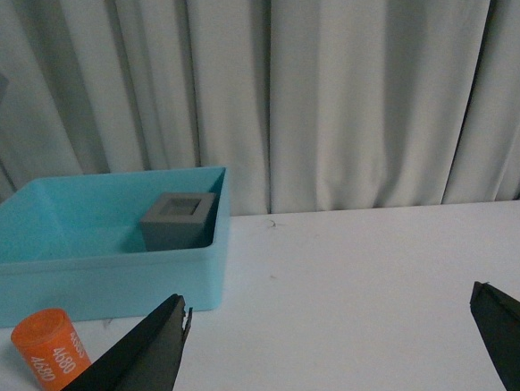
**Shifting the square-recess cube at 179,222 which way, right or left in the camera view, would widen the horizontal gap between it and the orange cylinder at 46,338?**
right

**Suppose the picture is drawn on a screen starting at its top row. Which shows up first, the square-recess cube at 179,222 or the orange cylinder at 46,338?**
the square-recess cube

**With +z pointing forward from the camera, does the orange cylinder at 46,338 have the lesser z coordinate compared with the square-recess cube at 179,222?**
yes

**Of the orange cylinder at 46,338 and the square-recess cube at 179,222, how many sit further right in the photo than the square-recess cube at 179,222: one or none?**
none

